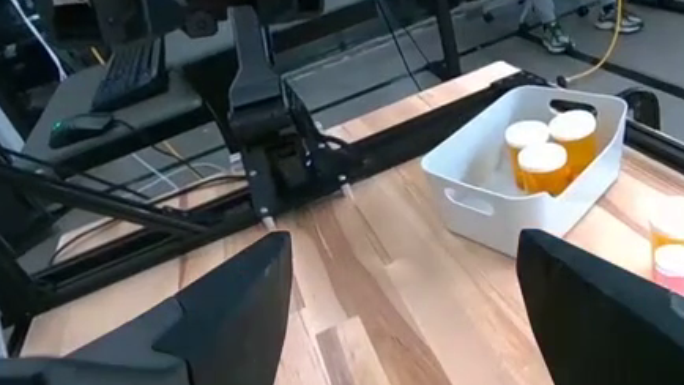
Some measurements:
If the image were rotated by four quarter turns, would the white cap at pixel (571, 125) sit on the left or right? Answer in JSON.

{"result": "right"}

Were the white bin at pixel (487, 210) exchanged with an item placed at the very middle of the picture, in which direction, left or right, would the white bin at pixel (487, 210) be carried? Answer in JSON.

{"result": "left"}

